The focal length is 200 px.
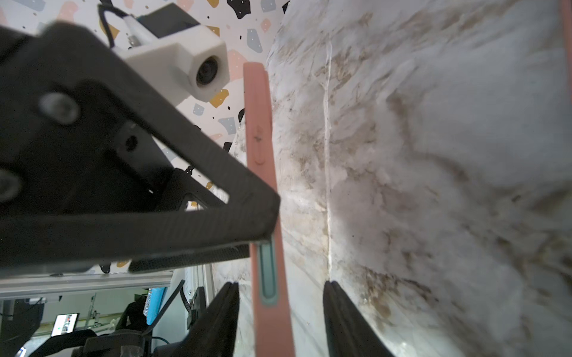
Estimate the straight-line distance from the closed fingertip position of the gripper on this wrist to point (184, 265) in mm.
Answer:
69

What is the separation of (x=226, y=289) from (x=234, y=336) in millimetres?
21

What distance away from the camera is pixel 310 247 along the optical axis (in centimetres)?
16.8

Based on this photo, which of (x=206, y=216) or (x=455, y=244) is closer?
(x=206, y=216)

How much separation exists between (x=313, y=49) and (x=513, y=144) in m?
0.195

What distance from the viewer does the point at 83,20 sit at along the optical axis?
294mm

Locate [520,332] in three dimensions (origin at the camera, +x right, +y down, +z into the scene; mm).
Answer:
(91, 55, 76)

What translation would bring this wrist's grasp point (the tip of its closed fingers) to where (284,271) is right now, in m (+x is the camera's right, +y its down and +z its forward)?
(0.000, -0.024, -0.034)

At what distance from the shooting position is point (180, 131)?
0.201ft

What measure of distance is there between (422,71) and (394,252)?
0.341 ft

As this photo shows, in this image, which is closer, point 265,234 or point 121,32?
point 265,234

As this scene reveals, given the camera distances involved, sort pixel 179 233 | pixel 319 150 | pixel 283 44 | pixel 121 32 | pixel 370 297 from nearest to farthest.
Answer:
pixel 179 233
pixel 370 297
pixel 319 150
pixel 283 44
pixel 121 32

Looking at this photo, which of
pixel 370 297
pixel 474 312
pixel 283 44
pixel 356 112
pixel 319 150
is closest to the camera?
pixel 474 312

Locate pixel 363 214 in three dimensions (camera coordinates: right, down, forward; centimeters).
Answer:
(5.5, 2.3, 13.5)

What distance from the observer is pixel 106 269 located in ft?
1.765

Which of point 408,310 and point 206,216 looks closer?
point 206,216

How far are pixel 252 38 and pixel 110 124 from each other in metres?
0.387

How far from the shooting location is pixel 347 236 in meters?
0.141

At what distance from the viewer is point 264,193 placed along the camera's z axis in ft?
0.207

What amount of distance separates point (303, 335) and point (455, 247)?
0.124 meters

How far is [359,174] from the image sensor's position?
144mm

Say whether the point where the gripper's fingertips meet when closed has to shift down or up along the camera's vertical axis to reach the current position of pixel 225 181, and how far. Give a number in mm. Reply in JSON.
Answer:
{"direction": "up", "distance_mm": 49}

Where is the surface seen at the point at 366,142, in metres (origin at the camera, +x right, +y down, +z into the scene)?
(0.061, -0.024, 0.145)

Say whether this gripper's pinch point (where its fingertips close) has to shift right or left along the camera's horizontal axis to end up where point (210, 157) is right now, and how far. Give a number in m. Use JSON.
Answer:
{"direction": "left", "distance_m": 0.023}

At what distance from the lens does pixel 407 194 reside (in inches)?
4.60

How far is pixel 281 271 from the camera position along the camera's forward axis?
0.200ft

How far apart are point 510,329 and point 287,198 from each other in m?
0.160
